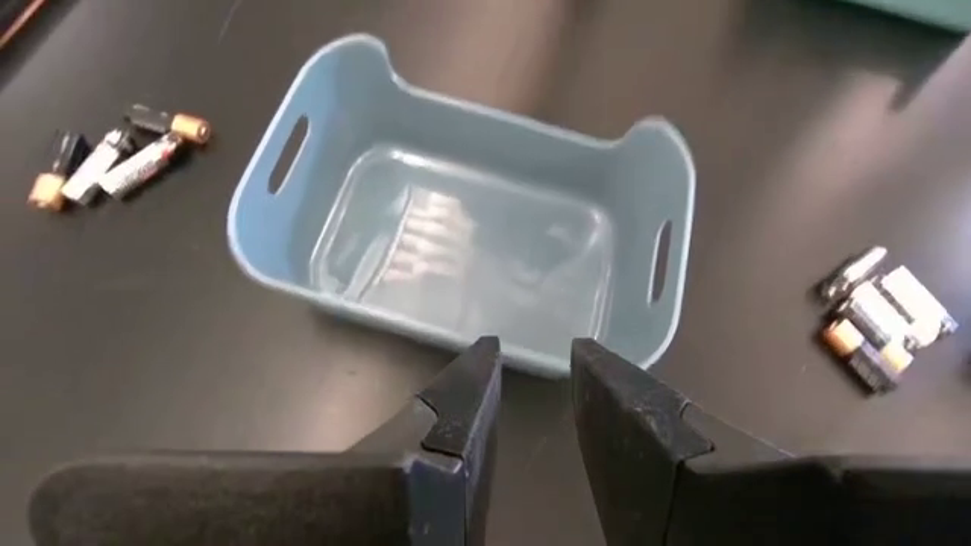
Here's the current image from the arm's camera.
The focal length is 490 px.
- Should a helper move the silvery-white battery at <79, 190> left or right, as seen here, to put it in line with the gripper?
- right
- Relative to the blue bin at <460, 222>, which way is the silvery-white battery in the photo: right or left?
- left
- gripper goes 30 centimetres forward, fingertips past the blue bin at <460, 222>?
- yes
